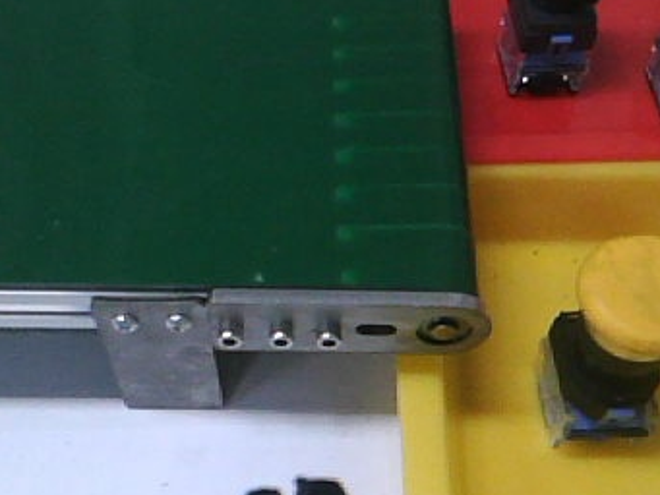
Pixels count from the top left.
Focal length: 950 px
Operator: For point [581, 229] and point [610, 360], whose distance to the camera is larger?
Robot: point [581, 229]
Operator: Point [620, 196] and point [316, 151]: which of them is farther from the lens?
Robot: point [620, 196]
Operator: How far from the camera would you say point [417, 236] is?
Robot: 11.1 inches
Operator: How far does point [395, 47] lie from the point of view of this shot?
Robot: 12.9 inches
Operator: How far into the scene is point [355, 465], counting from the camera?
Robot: 12.4 inches
